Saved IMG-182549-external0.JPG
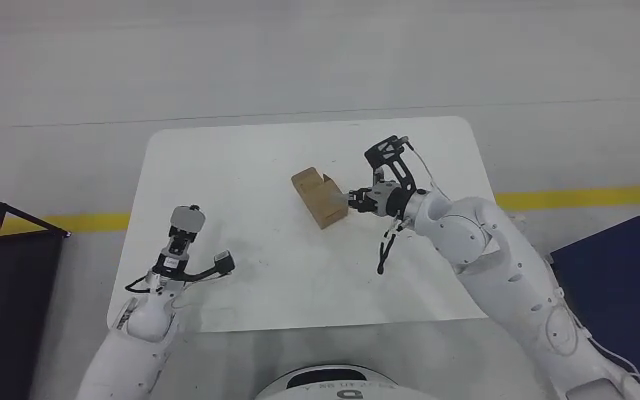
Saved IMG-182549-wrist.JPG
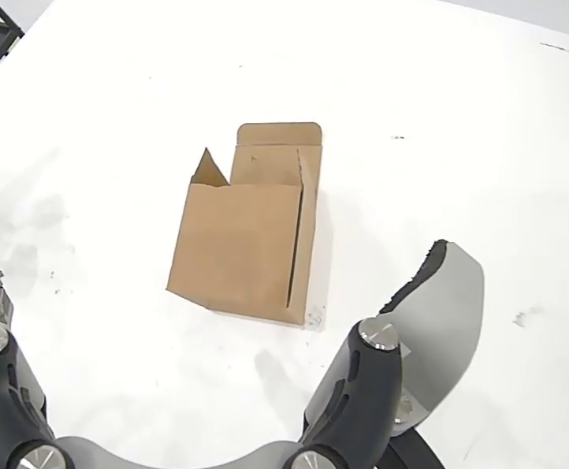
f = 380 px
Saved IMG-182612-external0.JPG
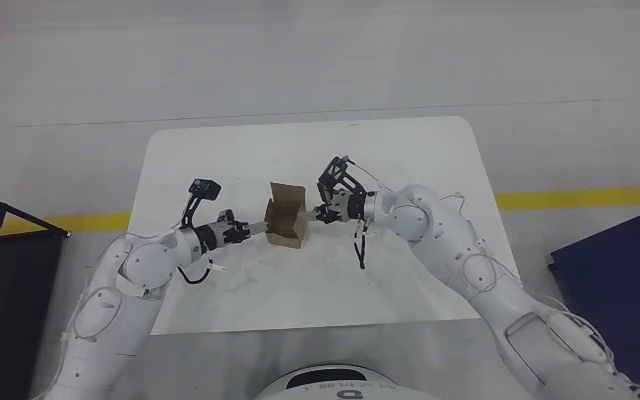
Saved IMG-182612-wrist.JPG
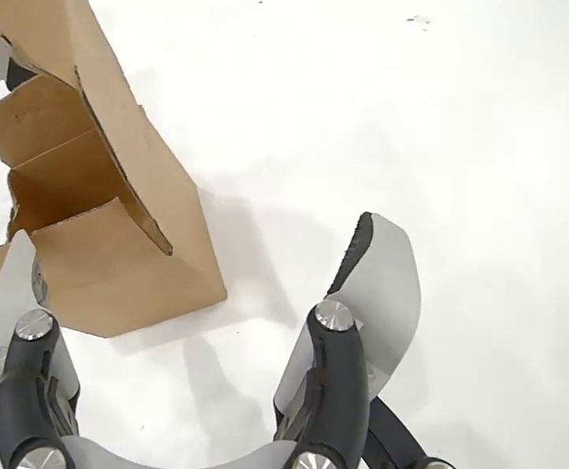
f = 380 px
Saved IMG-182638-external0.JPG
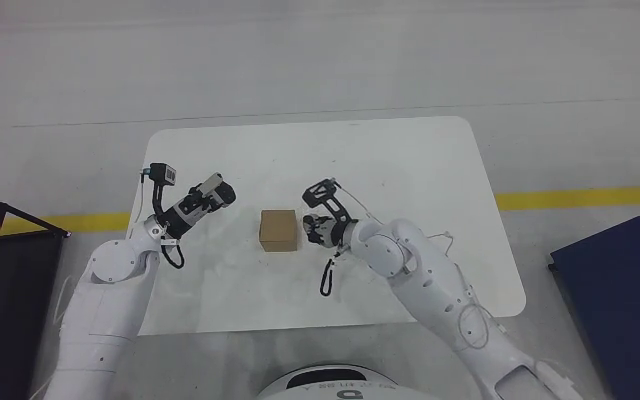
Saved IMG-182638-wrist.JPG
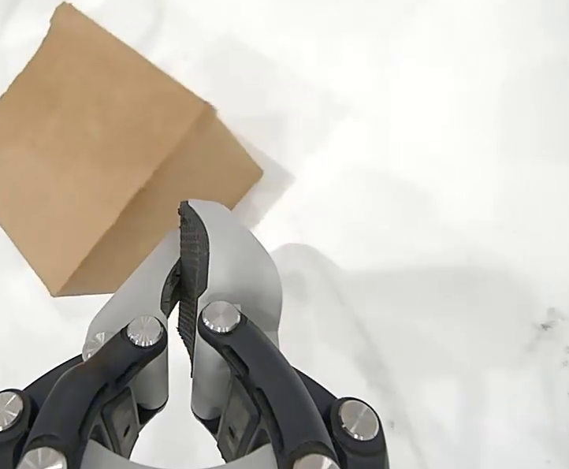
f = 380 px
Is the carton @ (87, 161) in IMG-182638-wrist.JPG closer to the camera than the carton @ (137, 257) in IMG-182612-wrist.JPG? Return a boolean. true
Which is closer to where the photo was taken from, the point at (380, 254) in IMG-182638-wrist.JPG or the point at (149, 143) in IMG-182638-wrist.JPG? the point at (149, 143) in IMG-182638-wrist.JPG
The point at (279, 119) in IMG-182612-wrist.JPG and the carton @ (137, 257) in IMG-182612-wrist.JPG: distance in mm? 140 millimetres
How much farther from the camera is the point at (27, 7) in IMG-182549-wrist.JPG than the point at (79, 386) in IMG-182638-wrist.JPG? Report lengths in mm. 1464 millimetres
